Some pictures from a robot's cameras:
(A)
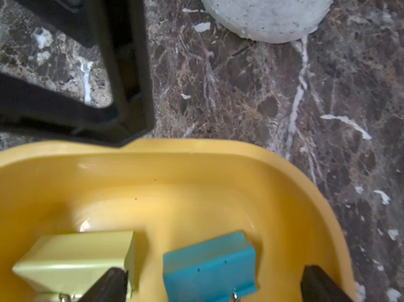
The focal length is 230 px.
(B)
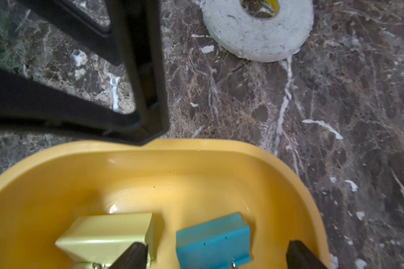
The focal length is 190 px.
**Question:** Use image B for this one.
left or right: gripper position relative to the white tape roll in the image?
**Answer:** left

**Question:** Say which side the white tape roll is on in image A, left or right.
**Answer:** right

